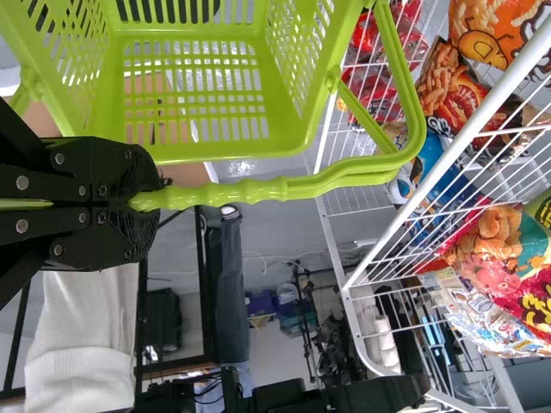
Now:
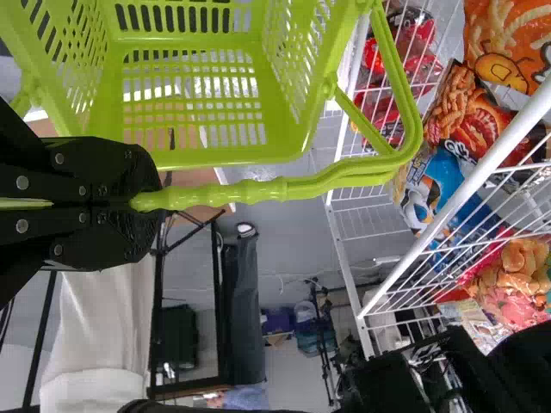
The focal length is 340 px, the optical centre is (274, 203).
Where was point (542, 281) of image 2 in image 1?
[515, 246]
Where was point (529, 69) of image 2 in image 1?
[509, 46]
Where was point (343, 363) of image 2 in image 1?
[324, 342]
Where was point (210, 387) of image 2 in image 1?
[195, 366]
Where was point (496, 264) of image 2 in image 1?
[473, 232]
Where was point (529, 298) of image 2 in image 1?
[502, 263]
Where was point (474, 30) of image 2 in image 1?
[459, 7]
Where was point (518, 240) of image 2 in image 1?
[495, 208]
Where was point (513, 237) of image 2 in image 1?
[490, 205]
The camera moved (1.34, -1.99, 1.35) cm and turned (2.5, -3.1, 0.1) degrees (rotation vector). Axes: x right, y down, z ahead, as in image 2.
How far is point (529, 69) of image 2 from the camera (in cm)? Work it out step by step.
In image 1: (509, 46)
Lens distortion: small
Corrected for the turn = (509, 46) rotated by (-2.5, 3.1, -0.1) degrees = (532, 57)
Shift in y = 57 - 69 = -12 px
Pixels from centre = 57 - 203 = -146 px
Depth = (focal length × move down - pixels from centre × move ahead) / shift = (340 × (-1.99) - (-146) × 1.35) / (-12) = (-676.6 - (-197.1)) / (-12) = -479.5 / (-12) = 40.0 cm
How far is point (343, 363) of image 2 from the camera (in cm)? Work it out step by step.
In image 1: (324, 342)
Lens distortion: small
Corrected for the turn = (324, 342) rotated by (-2.5, 3.1, -0.1) degrees = (344, 361)
Shift in y = 361 - 363 = -2 px, too small to triangulate
Depth ≈ 312.5 cm
